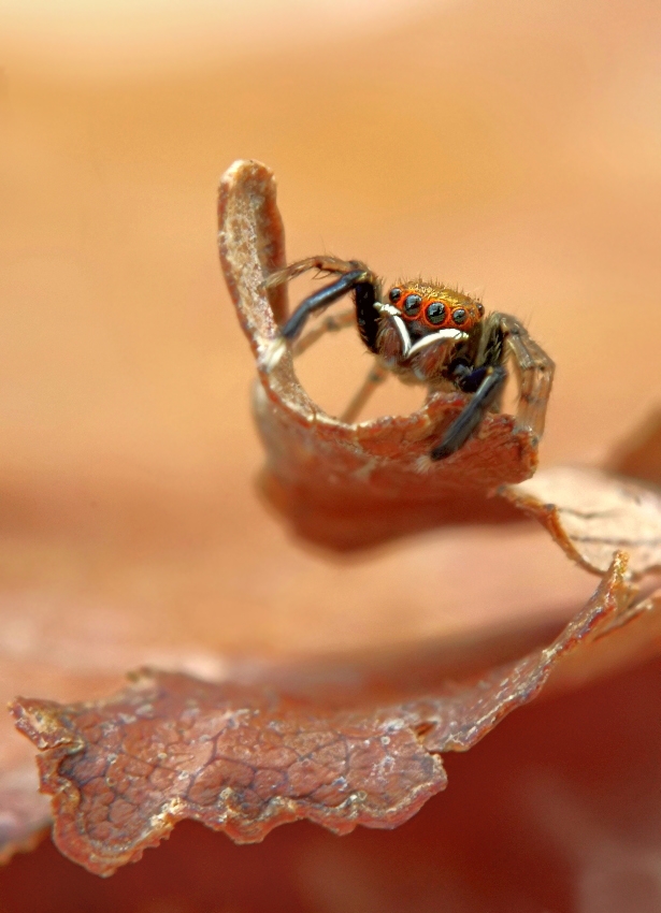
Relative to the camera, the brown leaf seen at [266, 749] sits at a depth of 28 mm.
Judging by eye, the spider seen at [428, 344] is 34 mm from the camera.
The distance from the spider seen at [428, 344] to the brown leaf seen at [266, 749] is 11 mm.
